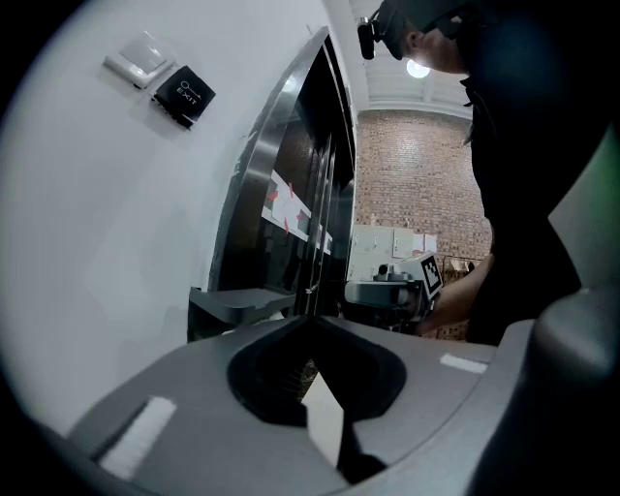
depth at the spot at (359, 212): 88.3 inches
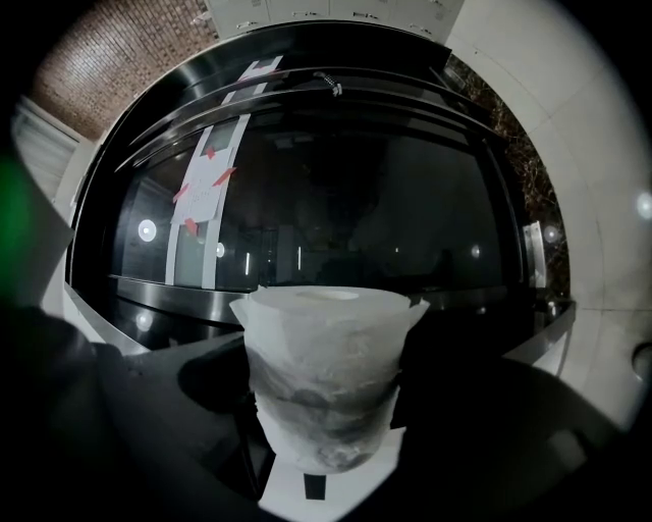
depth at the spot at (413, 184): 15.7 inches
